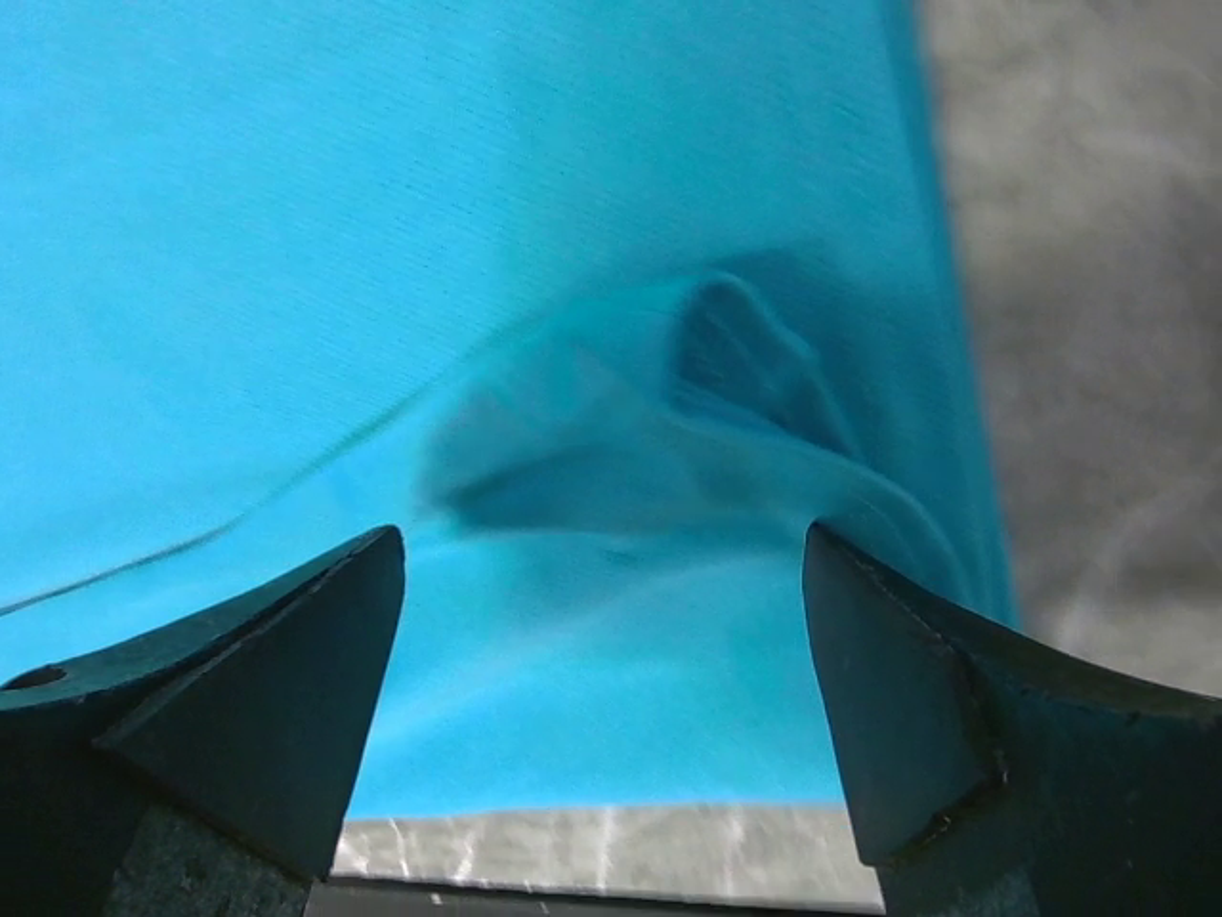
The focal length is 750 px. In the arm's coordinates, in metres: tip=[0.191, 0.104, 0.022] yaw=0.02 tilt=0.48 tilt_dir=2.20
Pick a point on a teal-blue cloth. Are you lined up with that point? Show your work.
Teal-blue cloth: at (569, 291)
Spot straight below the gripper: (613, 524)
Offset right in the image ~ -0.010 m
Offset up in the image ~ 0.048 m
Image right, in the arm's axes = (cos(yaw), sin(yaw)) = (cos(0.02), sin(0.02)) = (1.000, 0.020)
Image up, in the arm's axes = (-sin(yaw), cos(yaw)) = (-0.020, 1.000)
Move = offset right * image right + offset up * image up = -0.010 * (1.000, 0.020) + 0.048 * (-0.020, 1.000) = (-0.011, 0.048) m
Target = tip + move = (0.191, 0.104) + (-0.011, 0.048) = (0.180, 0.152) m
Length of the move = sqrt((-0.011)**2 + 0.048**2) = 0.049 m
Lined up (within 0.02 m)? 0.049 >= 0.02, so no
